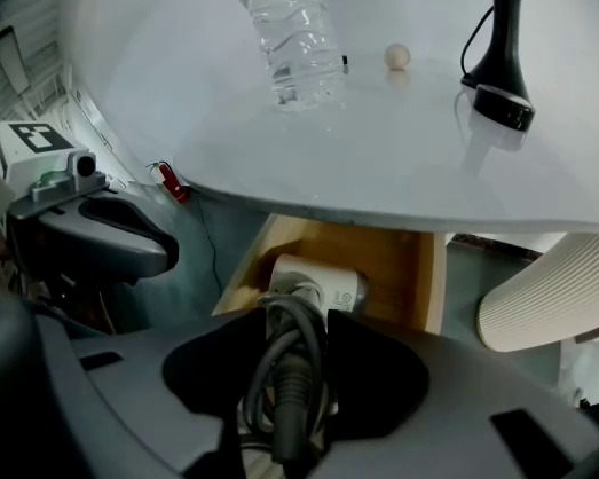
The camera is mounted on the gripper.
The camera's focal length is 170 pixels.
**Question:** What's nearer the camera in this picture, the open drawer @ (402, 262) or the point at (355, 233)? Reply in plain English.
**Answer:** The closer one is the open drawer @ (402, 262).

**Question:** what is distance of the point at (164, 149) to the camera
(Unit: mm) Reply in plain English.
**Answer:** Close to 1114mm.

